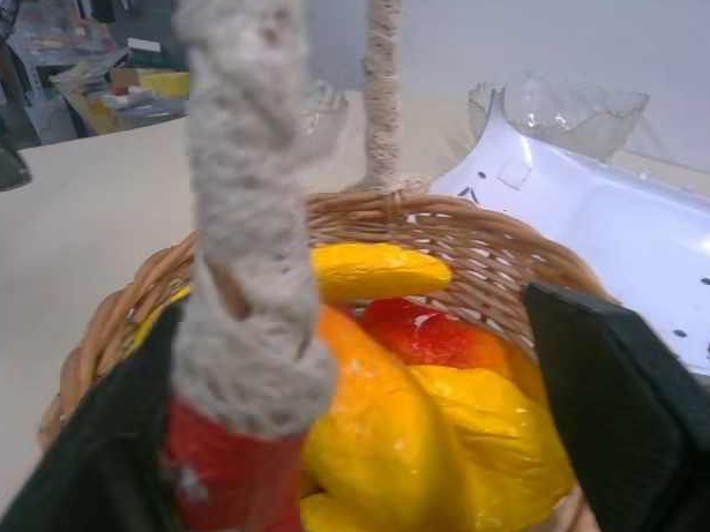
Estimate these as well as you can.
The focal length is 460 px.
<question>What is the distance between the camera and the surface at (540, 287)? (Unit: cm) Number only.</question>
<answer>9.5</answer>
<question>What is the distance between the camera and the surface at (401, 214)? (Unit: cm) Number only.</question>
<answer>23.2</answer>
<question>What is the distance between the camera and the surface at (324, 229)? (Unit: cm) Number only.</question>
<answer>23.8</answer>
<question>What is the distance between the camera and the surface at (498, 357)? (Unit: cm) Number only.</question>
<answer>19.8</answer>
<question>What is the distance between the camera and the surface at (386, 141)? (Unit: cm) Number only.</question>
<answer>21.1</answer>
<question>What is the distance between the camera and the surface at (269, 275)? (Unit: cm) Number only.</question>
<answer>5.6</answer>
